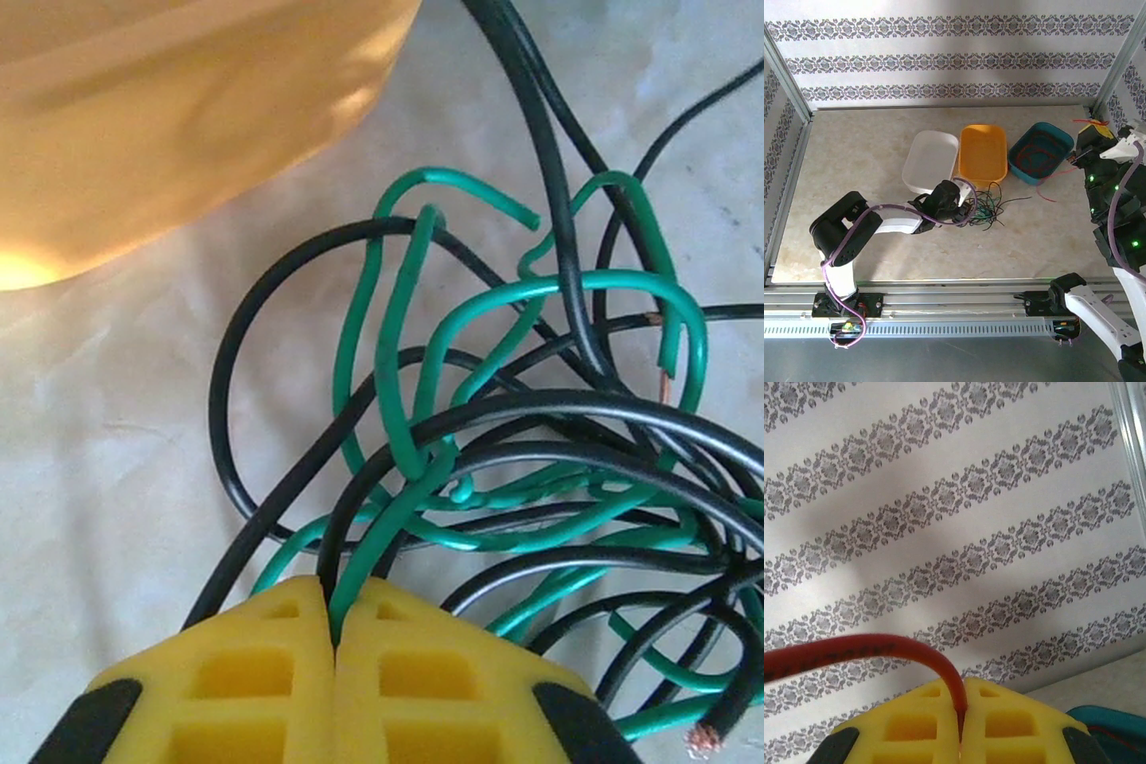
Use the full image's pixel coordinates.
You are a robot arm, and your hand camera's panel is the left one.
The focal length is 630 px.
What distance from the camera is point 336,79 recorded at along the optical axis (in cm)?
13.2

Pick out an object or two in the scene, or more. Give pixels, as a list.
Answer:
- green wire (460,175)

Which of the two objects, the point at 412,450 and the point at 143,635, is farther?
the point at 143,635

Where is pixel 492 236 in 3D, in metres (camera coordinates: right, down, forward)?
(0.029, -0.039, 0.169)

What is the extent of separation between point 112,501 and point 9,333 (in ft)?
0.14

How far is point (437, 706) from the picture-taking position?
6.1cm

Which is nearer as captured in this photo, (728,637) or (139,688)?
(139,688)

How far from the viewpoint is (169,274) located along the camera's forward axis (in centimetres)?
14.2

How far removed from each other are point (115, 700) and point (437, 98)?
17.5 centimetres

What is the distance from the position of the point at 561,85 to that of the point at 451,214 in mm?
68

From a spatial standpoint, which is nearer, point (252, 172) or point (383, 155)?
point (252, 172)

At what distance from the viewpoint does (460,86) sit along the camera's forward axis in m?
0.19

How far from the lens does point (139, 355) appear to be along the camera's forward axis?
13.3 centimetres

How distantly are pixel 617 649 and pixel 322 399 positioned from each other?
0.08 m

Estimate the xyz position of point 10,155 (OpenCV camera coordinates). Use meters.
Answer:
(-0.053, -0.033, 0.086)

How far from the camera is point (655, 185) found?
0.627 feet

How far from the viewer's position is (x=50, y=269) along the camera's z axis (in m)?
0.12

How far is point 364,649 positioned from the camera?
0.231 feet
